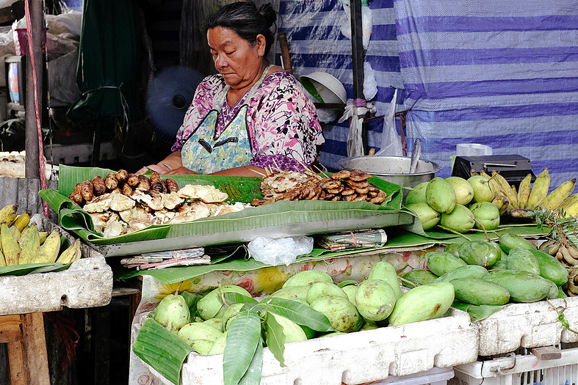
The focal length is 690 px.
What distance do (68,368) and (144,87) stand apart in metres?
3.45

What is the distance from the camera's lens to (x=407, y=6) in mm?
3667

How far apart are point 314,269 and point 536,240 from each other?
36.7 inches

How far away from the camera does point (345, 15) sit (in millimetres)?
4247

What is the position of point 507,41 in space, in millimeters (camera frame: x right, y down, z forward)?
(1236, -855, 3900)

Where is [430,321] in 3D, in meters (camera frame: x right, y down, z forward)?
(0.40, 0.36, 1.94)

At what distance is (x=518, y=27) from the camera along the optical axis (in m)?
3.91

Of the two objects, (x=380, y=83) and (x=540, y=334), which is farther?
(x=380, y=83)

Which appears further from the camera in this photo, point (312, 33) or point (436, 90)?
point (312, 33)

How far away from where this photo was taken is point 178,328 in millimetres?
1993

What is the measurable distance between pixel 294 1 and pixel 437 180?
2434mm

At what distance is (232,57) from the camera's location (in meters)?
3.72

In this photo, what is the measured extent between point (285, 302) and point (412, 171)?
1.43m

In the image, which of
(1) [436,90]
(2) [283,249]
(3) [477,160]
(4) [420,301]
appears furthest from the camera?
(1) [436,90]

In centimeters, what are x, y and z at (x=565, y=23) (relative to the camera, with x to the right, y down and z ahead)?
(162, -99, 405)

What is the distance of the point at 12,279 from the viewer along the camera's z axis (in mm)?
1933

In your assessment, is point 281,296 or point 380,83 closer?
point 281,296

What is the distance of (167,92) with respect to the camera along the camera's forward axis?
18.7ft

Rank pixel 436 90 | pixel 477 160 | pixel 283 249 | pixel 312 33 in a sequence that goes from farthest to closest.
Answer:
pixel 312 33 > pixel 436 90 > pixel 477 160 > pixel 283 249

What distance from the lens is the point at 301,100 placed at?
3618 millimetres

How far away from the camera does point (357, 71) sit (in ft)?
13.7

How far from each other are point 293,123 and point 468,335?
70.8 inches

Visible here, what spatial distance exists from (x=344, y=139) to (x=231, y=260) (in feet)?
7.13
